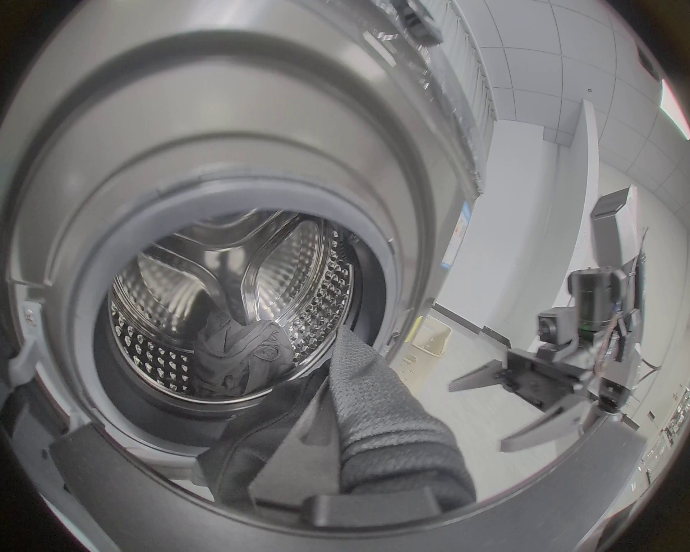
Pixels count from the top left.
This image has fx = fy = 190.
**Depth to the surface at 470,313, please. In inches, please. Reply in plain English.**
From the lens, the surface at 470,313 is about 81.7 inches away.

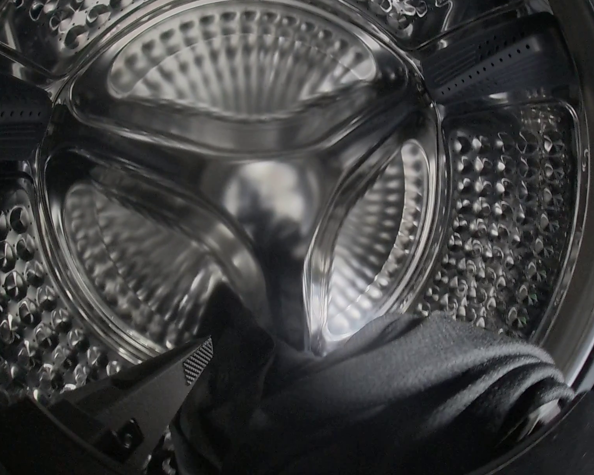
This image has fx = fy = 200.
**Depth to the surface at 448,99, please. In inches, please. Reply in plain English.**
From the lens, the surface at 448,99 is about 6.6 inches away.

